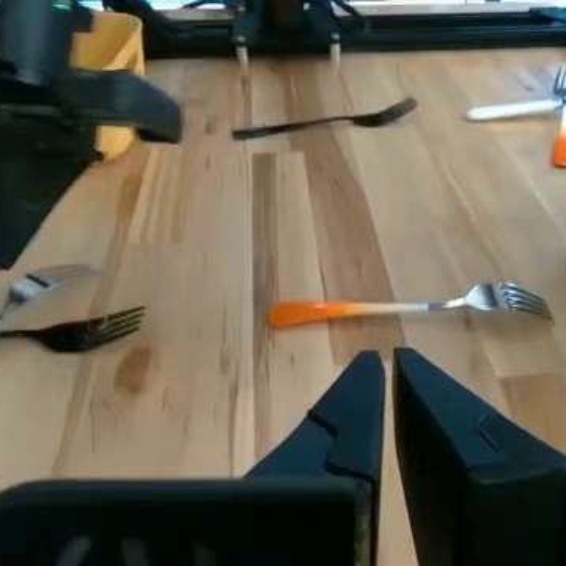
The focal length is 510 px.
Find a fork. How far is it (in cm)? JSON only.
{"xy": [491, 297], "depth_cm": 31.0}
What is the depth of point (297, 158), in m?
0.44
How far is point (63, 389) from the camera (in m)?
0.27
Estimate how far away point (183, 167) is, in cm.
42.5
